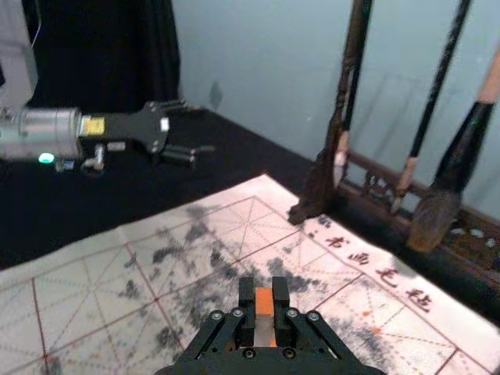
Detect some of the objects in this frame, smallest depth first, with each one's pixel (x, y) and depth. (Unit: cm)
1. calligraphy brush: [433, 216], 26.2 cm
2. calligraphy brush: [403, 185], 29.9 cm
3. white calligraphy practice sheet: [130, 298], 30.8 cm
4. calligraphy brush: [340, 160], 36.1 cm
5. black curtain: [91, 55], 80.7 cm

